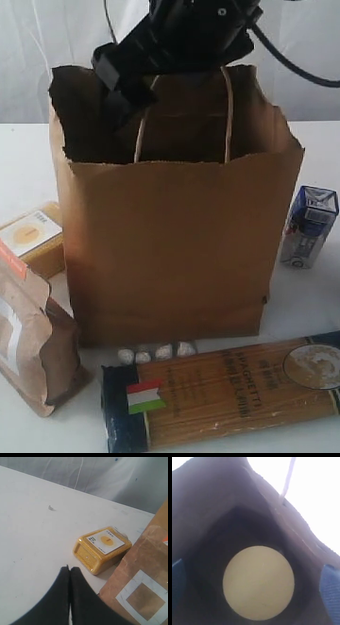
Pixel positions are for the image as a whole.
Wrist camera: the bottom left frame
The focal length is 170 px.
The distance from the gripper fingertips to the yellow-grain bottle located at column 101, row 548 is what in millimeters? Leave out the unit.
263
